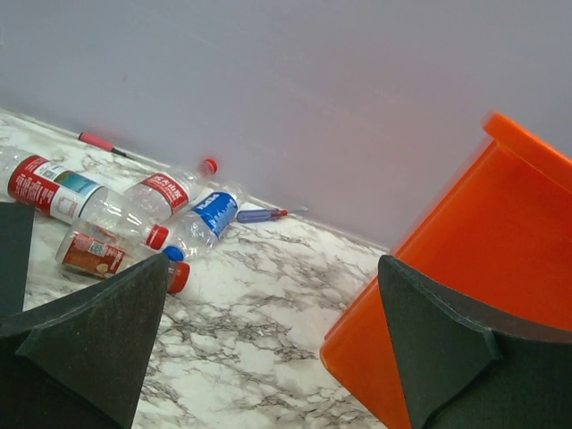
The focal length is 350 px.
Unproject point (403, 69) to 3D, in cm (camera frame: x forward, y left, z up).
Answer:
(61.7, -20.3, 26.5)

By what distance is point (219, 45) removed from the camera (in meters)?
0.567

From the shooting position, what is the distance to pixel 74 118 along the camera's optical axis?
0.616 metres

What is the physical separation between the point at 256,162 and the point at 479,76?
0.446 metres

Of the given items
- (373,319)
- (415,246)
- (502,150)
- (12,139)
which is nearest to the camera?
(502,150)

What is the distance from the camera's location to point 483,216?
0.331m

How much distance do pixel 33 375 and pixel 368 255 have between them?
0.768 metres

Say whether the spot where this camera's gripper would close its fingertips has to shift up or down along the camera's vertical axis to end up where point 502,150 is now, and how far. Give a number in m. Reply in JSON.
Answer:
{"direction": "up", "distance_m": 0.081}

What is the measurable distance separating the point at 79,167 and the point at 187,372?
37.4 centimetres

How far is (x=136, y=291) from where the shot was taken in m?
0.116

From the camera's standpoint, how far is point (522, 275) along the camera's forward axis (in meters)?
0.327

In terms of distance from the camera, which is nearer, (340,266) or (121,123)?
(121,123)

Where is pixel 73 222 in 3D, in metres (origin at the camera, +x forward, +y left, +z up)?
(0.404, 0.251, -0.004)

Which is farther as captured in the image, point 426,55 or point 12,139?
point 426,55

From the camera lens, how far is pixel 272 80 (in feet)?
2.000

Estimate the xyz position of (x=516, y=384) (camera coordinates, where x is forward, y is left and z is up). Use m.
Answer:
(0.061, -0.040, -0.029)

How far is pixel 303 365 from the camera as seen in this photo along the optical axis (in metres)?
0.479

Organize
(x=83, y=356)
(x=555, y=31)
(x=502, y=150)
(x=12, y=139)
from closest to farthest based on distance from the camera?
(x=83, y=356) → (x=502, y=150) → (x=12, y=139) → (x=555, y=31)

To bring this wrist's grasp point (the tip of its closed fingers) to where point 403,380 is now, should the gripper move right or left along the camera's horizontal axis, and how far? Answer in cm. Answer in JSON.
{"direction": "right", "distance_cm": 4.6}

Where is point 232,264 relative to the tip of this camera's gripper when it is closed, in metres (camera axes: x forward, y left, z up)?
(0.413, 0.083, -0.054)

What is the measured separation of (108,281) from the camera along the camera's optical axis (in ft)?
0.363

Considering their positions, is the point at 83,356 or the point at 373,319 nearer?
the point at 83,356

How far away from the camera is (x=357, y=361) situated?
1.520 ft

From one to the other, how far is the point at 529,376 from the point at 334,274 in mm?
626

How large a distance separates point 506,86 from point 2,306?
0.825 meters

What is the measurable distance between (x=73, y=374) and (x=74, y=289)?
0.378m

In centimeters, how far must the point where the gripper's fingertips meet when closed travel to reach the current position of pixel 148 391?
29.9
